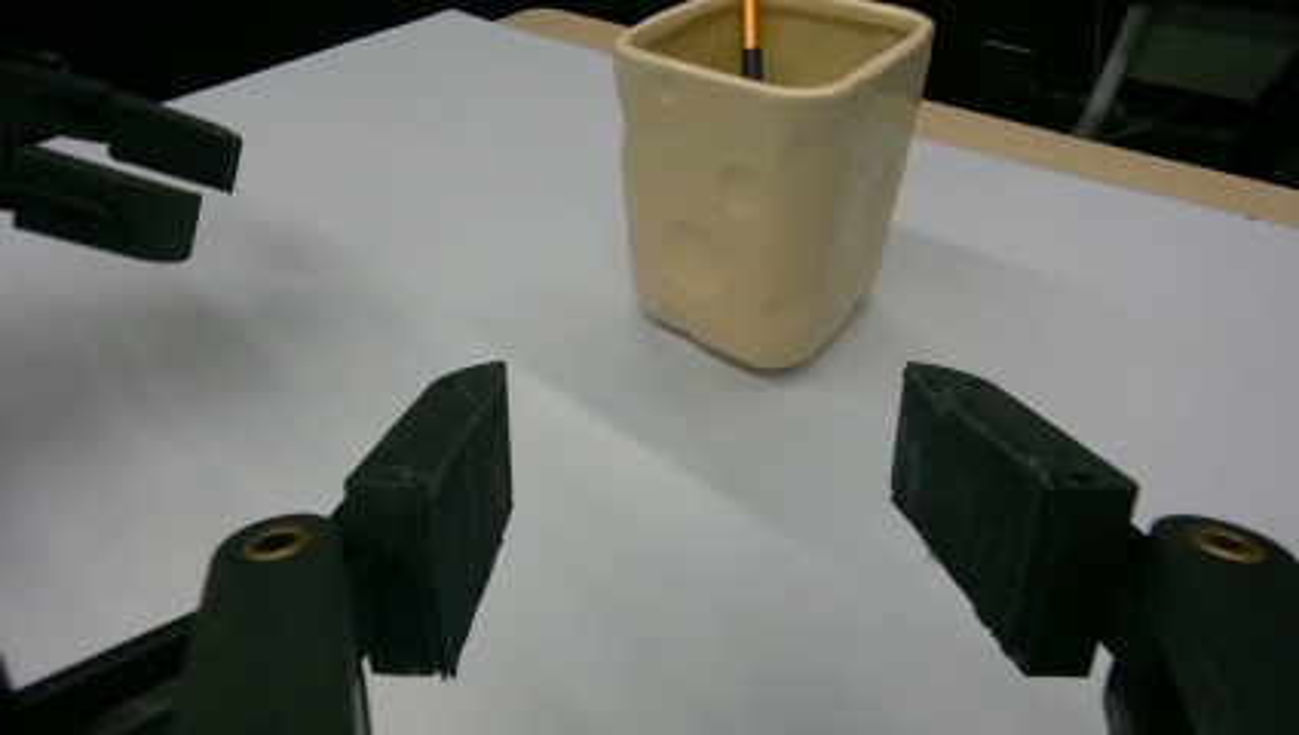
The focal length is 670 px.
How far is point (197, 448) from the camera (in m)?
0.241
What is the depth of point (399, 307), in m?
0.294
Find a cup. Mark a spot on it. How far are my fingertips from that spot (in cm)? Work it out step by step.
Where the fingertips would meet: at (701, 405), depth: about 11.2 cm
Cup: at (764, 160), depth: about 18.8 cm
Forward = object depth - fingertip depth = 18.8 - 11.2 = 7.6 cm
Right of the fingertips: about 2.4 cm
Down from the fingertips: about -6.5 cm
Straight-line distance = sqrt(forward^2 + right^2 + down^2) = sqrt(7.6^2 + 2.4^2 + (-6.5)^2) = 10.3 cm
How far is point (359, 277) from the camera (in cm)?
31.2
